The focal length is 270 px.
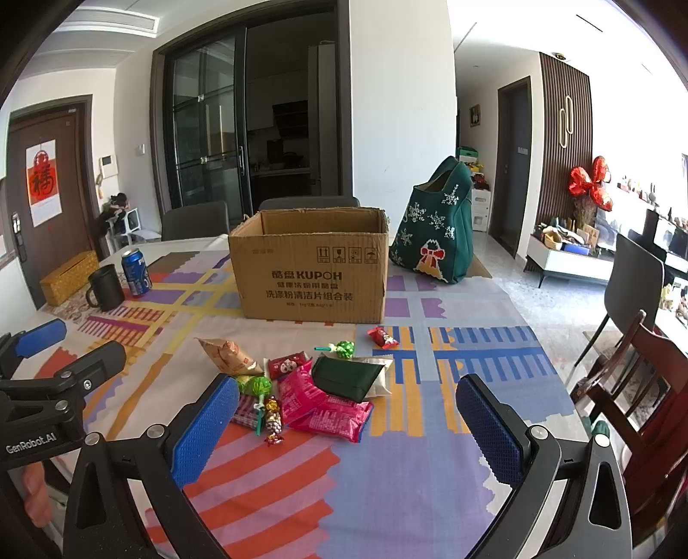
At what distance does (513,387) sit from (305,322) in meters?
0.327

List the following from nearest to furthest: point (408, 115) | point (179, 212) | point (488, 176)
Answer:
point (179, 212), point (408, 115), point (488, 176)

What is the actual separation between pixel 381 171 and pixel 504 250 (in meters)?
2.217

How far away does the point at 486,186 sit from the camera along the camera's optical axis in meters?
3.137

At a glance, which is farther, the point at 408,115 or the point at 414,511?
the point at 408,115

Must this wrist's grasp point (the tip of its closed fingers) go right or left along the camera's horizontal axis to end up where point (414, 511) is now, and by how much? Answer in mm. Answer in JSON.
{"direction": "right", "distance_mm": 58}

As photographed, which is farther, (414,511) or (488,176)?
(488,176)

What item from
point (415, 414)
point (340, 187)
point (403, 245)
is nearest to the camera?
point (415, 414)

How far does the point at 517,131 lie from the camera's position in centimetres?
228.9

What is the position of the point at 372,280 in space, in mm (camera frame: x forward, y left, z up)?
(371, -34, 22)

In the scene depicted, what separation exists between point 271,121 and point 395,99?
2.704m

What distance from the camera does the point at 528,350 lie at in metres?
0.340

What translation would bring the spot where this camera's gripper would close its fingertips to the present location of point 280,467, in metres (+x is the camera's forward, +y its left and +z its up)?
(0.086, 0.068, -0.132)

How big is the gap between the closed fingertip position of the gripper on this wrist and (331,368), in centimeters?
19.0

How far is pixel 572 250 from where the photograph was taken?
5.605 ft

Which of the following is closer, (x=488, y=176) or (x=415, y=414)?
(x=415, y=414)

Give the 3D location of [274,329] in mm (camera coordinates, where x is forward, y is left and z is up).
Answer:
(408, 116, -52)

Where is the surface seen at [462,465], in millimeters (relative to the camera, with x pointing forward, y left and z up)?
(208, -115, -170)

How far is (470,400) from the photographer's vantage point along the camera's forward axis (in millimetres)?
91

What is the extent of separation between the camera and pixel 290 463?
220mm

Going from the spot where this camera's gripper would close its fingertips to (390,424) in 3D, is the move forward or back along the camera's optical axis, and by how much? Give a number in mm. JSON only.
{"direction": "forward", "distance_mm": 131}

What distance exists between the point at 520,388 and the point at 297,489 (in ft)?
0.965

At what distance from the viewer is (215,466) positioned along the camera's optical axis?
0.677ft

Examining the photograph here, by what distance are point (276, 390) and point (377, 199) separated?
1.403m

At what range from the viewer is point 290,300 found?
402 millimetres

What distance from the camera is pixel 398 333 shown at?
397 mm

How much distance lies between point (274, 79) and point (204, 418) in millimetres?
4131
